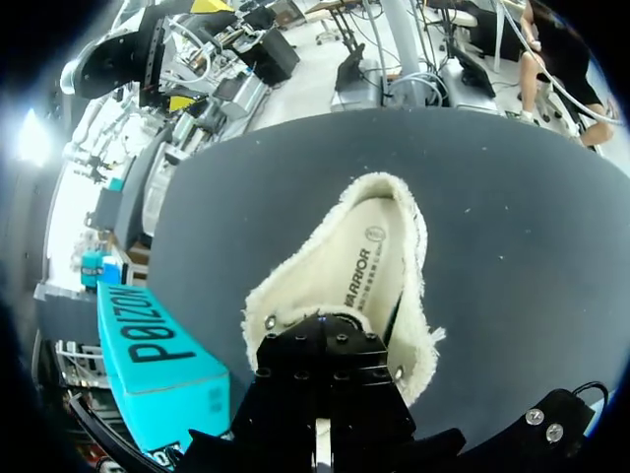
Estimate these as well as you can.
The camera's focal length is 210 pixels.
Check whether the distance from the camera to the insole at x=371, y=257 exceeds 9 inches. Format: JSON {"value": false}
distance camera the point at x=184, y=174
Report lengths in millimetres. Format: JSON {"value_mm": 414}
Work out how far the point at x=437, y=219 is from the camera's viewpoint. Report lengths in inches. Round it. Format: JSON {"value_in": 6}
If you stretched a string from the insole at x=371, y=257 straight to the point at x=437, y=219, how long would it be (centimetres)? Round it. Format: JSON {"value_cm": 8}
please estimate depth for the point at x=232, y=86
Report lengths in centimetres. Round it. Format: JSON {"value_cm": 132}
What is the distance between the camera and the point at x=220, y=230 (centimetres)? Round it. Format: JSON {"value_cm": 29}
